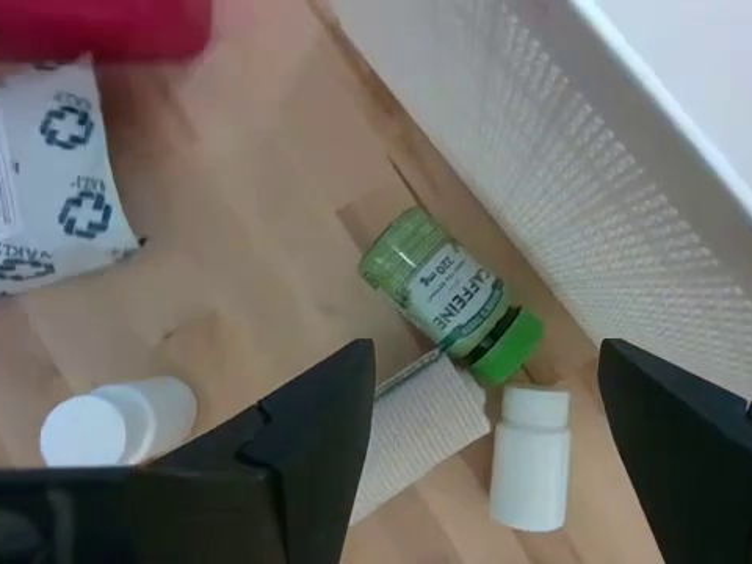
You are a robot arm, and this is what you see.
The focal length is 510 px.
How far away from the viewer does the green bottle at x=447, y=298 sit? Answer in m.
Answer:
Measured from the camera, the green bottle at x=447, y=298 is 0.256 m away.
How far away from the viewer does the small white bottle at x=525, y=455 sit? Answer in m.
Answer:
Measured from the camera, the small white bottle at x=525, y=455 is 0.269 m away.
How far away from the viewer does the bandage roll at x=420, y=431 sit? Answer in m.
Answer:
Measured from the camera, the bandage roll at x=420, y=431 is 0.262 m away.
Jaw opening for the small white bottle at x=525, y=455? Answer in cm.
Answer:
Edge to edge, the small white bottle at x=525, y=455 spans 4.0 cm.
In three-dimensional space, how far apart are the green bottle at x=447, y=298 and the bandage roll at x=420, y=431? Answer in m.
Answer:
The direct distance between the green bottle at x=447, y=298 and the bandage roll at x=420, y=431 works out to 0.070 m.
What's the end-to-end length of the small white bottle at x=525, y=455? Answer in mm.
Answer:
The longest side of the small white bottle at x=525, y=455 is approximately 74 mm.
